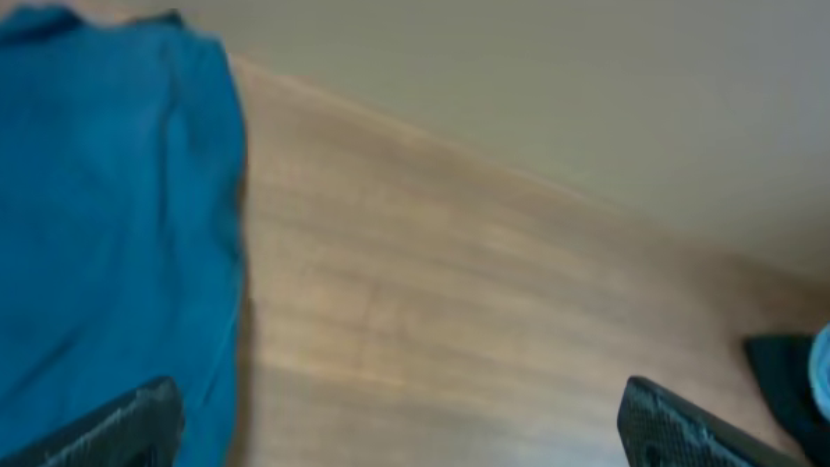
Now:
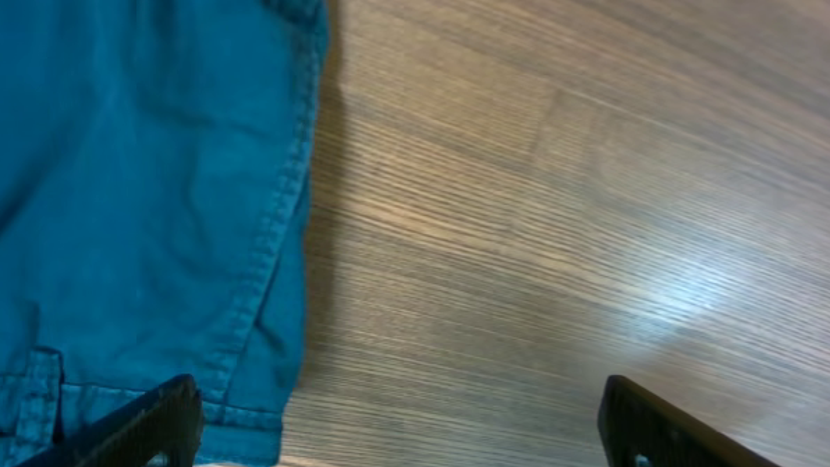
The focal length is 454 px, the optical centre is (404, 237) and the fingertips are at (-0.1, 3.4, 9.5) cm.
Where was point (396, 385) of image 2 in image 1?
out of view
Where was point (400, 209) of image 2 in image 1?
[292, 356]
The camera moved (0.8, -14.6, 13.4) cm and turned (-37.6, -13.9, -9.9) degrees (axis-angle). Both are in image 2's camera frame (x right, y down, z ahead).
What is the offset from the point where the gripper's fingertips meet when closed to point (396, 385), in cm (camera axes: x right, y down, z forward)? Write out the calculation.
Same point in image 1: out of view, so can't triangulate
Estimated depth ≈ 22.8 cm
Right of the camera = (x − centre x) × depth ÷ focal length = (396 − 404) × 22.8 ÷ 454 = -0.4 cm
Down from the camera = (y − centre y) × depth ÷ focal length = (385 − 237) × 22.8 ÷ 454 = 7.4 cm
Offset = (right, down, depth) − fingertips = (-0.4, 7.4, 22.8) − (-0.1, 3.4, 9.5) = (-0.3, 4.0, 13.3) cm
Between the fingers? no
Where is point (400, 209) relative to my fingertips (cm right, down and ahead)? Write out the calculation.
Same point in image 1: (292, 356)
Lens distortion: small
With the camera's turn undone = (292, 356) rotated by (37.6, 13.9, 9.9) degrees = (413, 34)
Parallax in y = 34 − 209 = -175 px
Pixels from centre = 34 − 237 = -203 px
Depth = (focal length × move down − pixels from centre × move ahead) ÷ parallax = (454 × (-14.6) − (-203) × 13.4) ÷ (-175) = (-6628.4 − (-2720.2)) ÷ (-175) = -3908.2 ÷ (-175) = 22.3 cm
Right of the camera = (x − centre x) × depth ÷ focal length = (400 − 404) × 22.3 ÷ 454 = -0.2 cm
Down from the camera = (y − centre y) × depth ÷ focal length = (209 − 237) × 22.3 ÷ 454 = -1.4 cm
Offset = (right, down, depth) − fingertips = (-0.2, -1.4, 22.3) − (-0.1, 3.4, 9.5) = (-0.1, -4.8, 12.8) cm
Between the fingers? no
